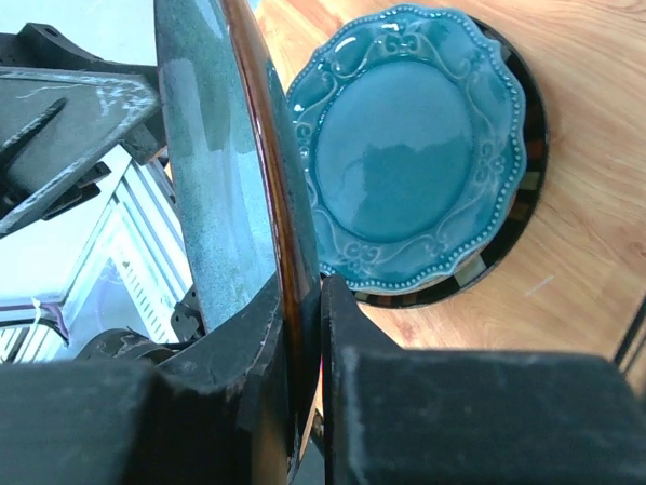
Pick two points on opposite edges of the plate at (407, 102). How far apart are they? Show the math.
Real size ≈ 19.2 cm
Edge pixels: (388, 10), (441, 276)
Size in pixels = √((441 - 388)² + (276 - 10)²) = 271 px
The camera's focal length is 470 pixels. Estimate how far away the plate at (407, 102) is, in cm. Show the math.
Distance = focal length × real size / size in pixels = 470 × 19.2 / 271 = 33.3 cm
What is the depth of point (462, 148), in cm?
31.0
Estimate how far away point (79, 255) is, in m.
0.66
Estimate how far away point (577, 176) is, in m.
0.29
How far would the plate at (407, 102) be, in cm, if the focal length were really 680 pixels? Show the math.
Distance = focal length × real size / size in pixels = 680 × 19.2 / 271 = 48.2 cm
